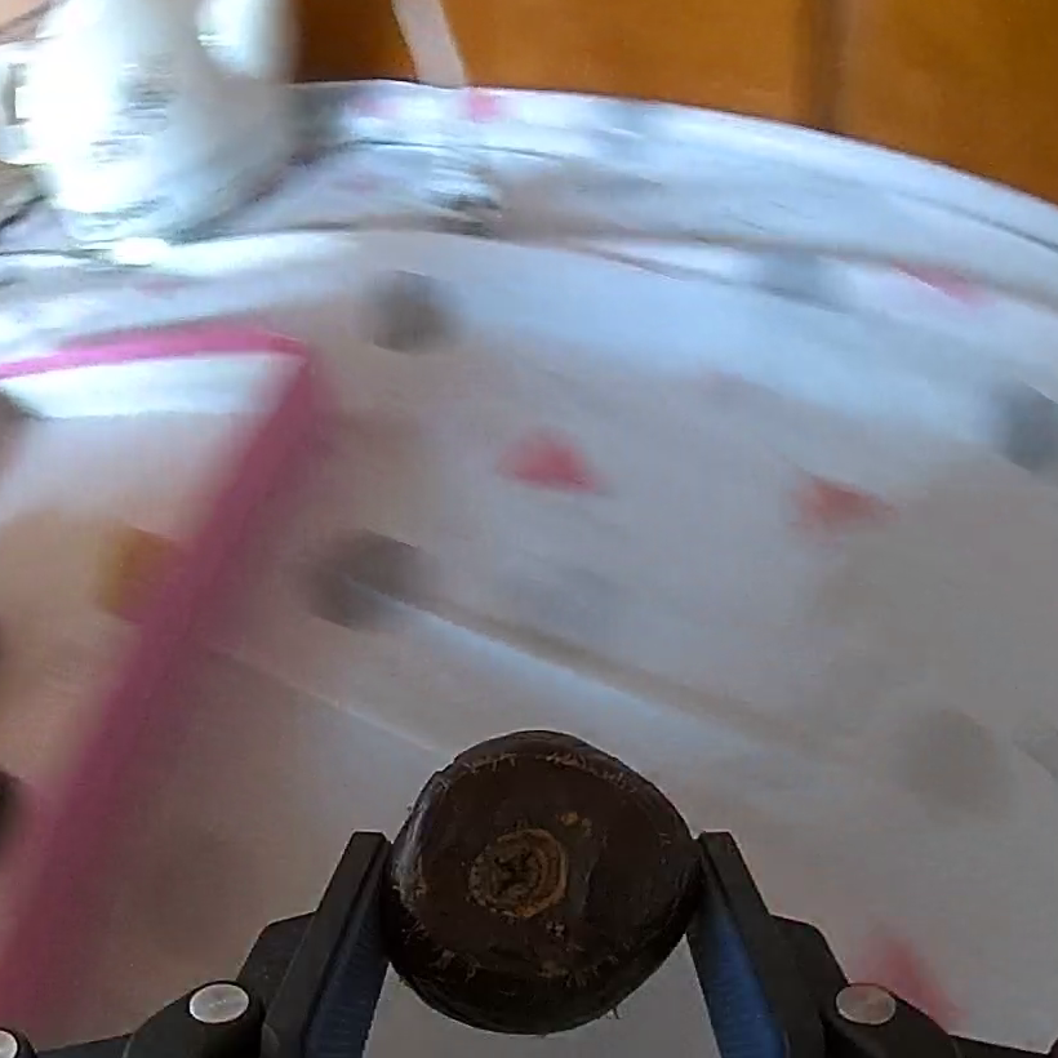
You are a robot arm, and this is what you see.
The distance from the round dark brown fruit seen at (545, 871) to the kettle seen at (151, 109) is 0.408 m.
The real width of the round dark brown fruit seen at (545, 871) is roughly 0.039 m.
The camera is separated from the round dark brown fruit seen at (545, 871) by 0.101 m.
